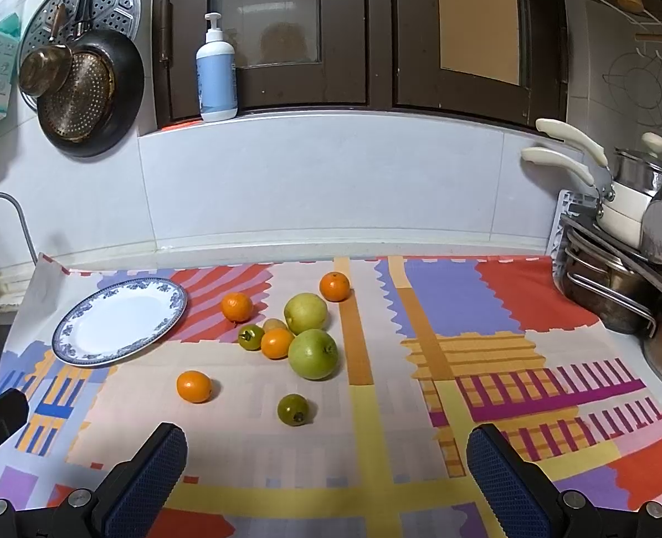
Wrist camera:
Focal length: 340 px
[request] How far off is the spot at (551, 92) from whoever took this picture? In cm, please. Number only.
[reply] 49.4
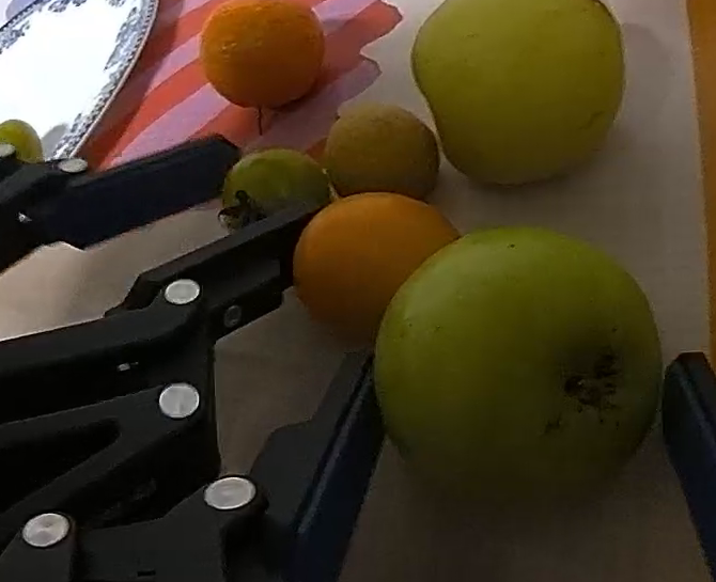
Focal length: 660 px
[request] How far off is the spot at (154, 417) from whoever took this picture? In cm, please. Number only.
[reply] 10.1
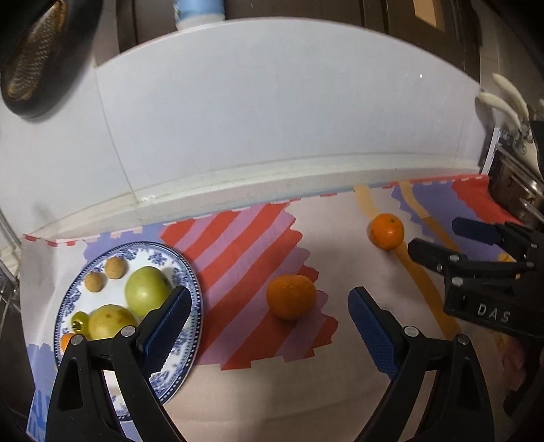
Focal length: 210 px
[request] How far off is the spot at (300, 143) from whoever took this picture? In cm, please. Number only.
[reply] 24.4
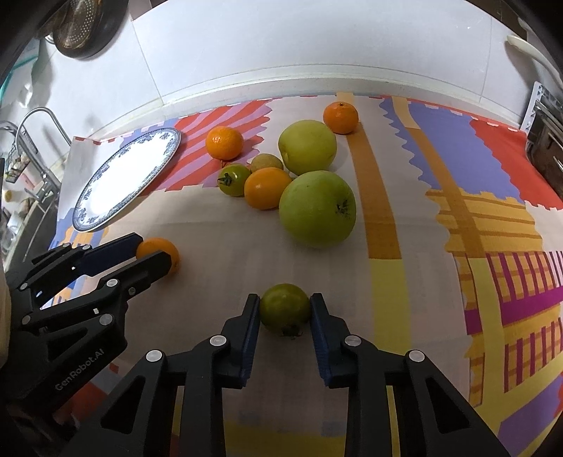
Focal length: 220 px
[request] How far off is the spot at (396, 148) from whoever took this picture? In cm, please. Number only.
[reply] 19.8
